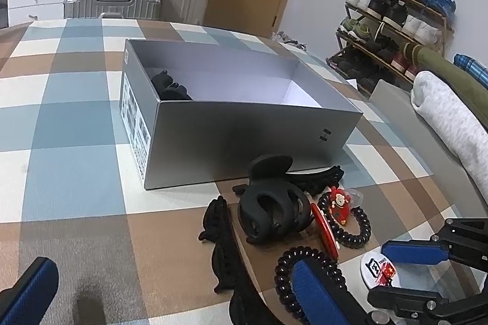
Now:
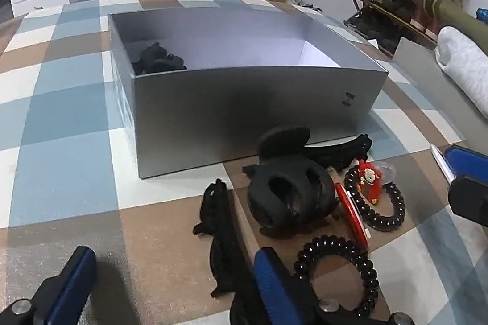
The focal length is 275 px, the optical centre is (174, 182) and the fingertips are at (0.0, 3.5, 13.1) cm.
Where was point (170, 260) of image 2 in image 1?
[173, 260]
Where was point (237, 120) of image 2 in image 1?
[232, 146]
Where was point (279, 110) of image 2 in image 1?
[267, 140]
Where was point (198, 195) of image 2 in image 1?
[198, 207]
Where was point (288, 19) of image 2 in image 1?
[279, 61]
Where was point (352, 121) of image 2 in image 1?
[327, 154]
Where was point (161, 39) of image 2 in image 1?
[168, 68]
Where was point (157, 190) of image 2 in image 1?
[159, 200]
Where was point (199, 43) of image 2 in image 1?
[200, 76]
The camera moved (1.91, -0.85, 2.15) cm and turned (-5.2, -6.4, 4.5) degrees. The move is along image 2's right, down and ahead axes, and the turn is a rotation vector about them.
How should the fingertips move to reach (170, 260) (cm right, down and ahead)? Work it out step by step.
In image 1: (173, 260)
Lens distortion: small
Corrected for the turn = (173, 260) rotated by (5.2, 6.4, -4.5) degrees = (209, 233)
Disparity in x = 209 - 170 = 39 px
Pixels from centre = 209 - 174 = 35 px
Depth = (focal length × move right - pixels from centre × move ahead) / disparity = (275 × 1.91 - 35 × 2.15) / 39 = (525.25 - 75.25) / 39 = 450 / 39 = 11.5 cm
Right of the camera = (x - centre x) × depth / focal length = (170 - 174) × 11.5 / 275 = -0.2 cm
Down from the camera = (y - centre y) × depth / focal length = (260 - 182) × 11.5 / 275 = 3.3 cm
From the fingertips = (right, down, depth) - fingertips = (-0.2, 3.3, 11.5) - (0.0, 3.5, 13.1) = (-0.2, -0.2, -1.6) cm
Would the fingertips close on that exact spot? yes
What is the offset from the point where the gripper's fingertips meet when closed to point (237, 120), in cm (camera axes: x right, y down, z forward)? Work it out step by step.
In image 1: (232, 146)
Lens distortion: small
Corrected for the turn = (232, 146) rotated by (5.2, 6.4, -4.5) degrees = (262, 113)
Disparity in x = 262 - 237 = 25 px
Pixels from centre = 262 - 174 = 88 px
Depth = (focal length × move right - pixels from centre × move ahead) / disparity = (275 × 1.91 - 88 × 2.15) / 25 = (525.25 - 189.2) / 25 = 336.05 / 25 = 13.4 cm
Right of the camera ≈ 3.2 cm
Down from the camera ≈ -3.2 cm
From the fingertips = (right, down, depth) - fingertips = (3.2, -3.2, 13.4) - (0.0, 3.5, 13.1) = (3.2, -6.7, 0.3) cm
Would the fingertips close on that exact spot? no
